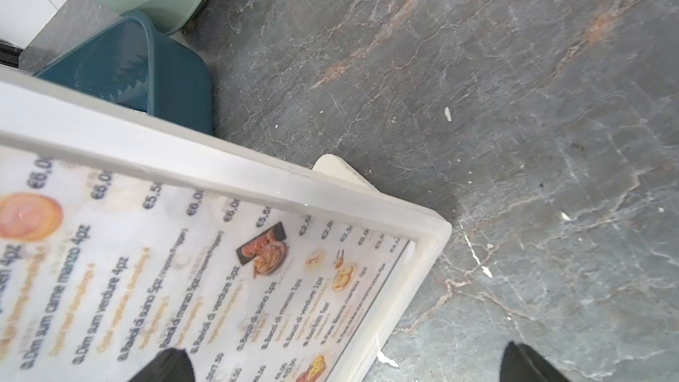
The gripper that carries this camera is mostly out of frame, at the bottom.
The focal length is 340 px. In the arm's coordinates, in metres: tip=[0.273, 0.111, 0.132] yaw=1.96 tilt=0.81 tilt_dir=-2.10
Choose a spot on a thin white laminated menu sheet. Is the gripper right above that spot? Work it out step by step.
Thin white laminated menu sheet: at (79, 236)
Going straight down, the gripper lands at: (462, 291)
Gap right in the picture ≈ -0.066 m
Gap up in the picture ≈ 0.031 m
Picture right, in the arm's axes = (cos(yaw), sin(yaw)) = (cos(1.96), sin(1.96)) = (-0.379, 0.925)
Picture up, in the arm's axes = (-sin(yaw), cos(yaw)) = (-0.925, -0.379)
Move = gap right × picture right + gap up × picture up = -0.066 × (-0.379, 0.925) + 0.031 × (-0.925, -0.379) = (-0.004, -0.073) m
Goal = tip + move = (0.273, 0.111) + (-0.004, -0.073) = (0.269, 0.038) m
Distance to move = √((-0.004)² + (-0.073)²) = 0.073 m
Lined up (within 0.02 m)? 0.073 ≥ 0.02, so no
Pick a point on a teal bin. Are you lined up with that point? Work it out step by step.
Teal bin: at (127, 66)
Going straight down, the gripper lands at: (462, 291)
Gap right in the picture ≈ -0.336 m
Gap up in the picture ≈ 0.188 m
Picture right, in the arm's axes = (cos(yaw), sin(yaw)) = (cos(1.96), sin(1.96)) = (-0.379, 0.925)
Picture up, in the arm's axes = (-sin(yaw), cos(yaw)) = (-0.925, -0.379)
Move = gap right × picture right + gap up × picture up = -0.336 × (-0.379, 0.925) + 0.188 × (-0.925, -0.379) = (-0.047, -0.382) m
Goal = tip + move = (0.273, 0.111) + (-0.047, -0.382) = (0.226, -0.271) m
Distance to move = √((-0.047)² + (-0.382)²) = 0.385 m
Lined up (within 0.02 m)? 0.385 ≥ 0.02, so no
